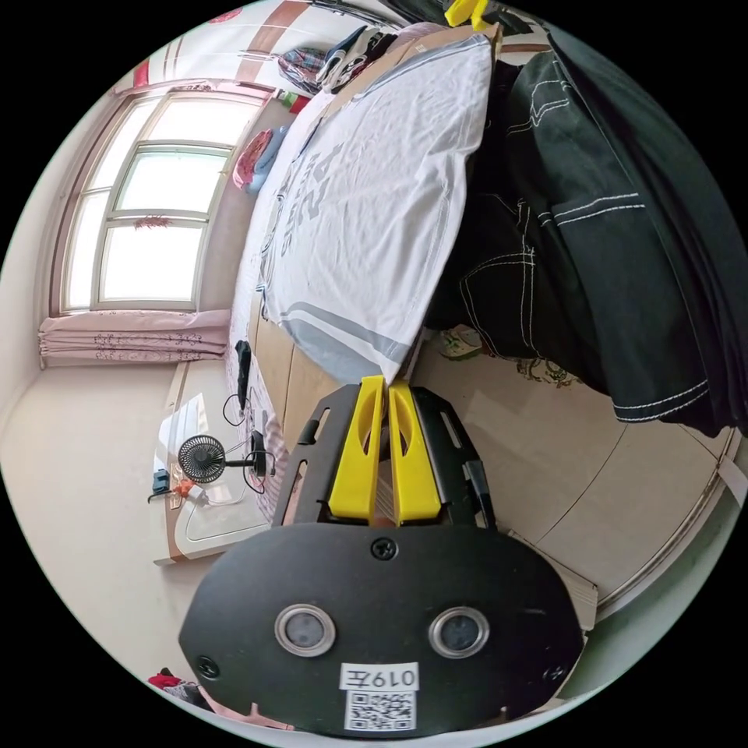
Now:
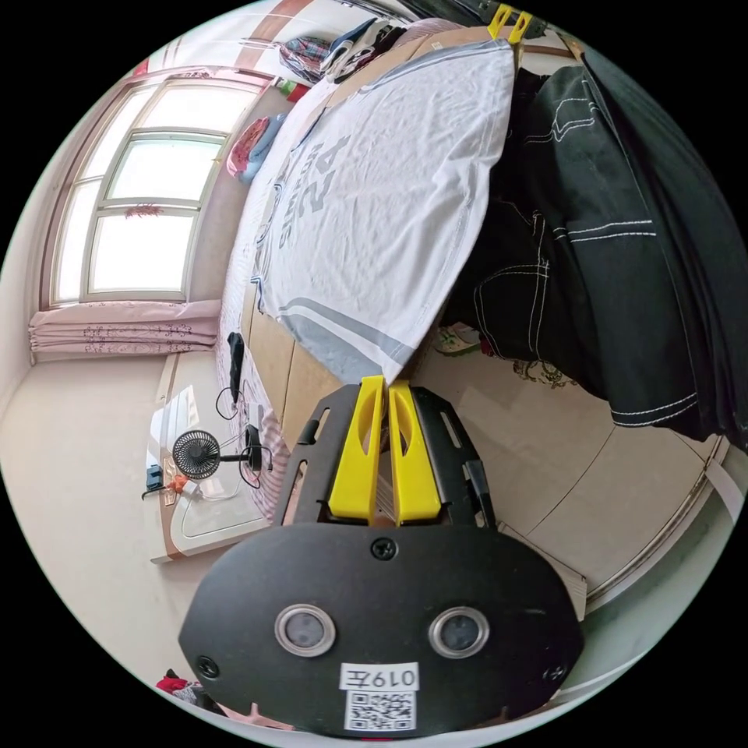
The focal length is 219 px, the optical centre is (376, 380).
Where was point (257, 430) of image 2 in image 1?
[262, 435]
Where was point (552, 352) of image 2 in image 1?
[548, 346]
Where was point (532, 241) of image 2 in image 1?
[516, 230]
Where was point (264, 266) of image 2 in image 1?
[268, 274]
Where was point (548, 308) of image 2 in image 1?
[539, 294]
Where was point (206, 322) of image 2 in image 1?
[216, 331]
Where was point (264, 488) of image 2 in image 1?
[268, 493]
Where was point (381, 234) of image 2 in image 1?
[368, 233]
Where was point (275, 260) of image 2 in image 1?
[278, 268]
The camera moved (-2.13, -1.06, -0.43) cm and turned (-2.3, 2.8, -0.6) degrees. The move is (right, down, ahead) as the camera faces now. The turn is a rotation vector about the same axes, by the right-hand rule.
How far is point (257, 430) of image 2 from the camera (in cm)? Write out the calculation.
In image 1: (262, 435)
Lens distortion: too large to triangulate
Depth by eye ~ 65.1 cm
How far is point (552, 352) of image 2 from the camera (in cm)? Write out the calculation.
In image 1: (548, 346)
Lens distortion: too large to triangulate
Depth by eye ~ 15.5 cm
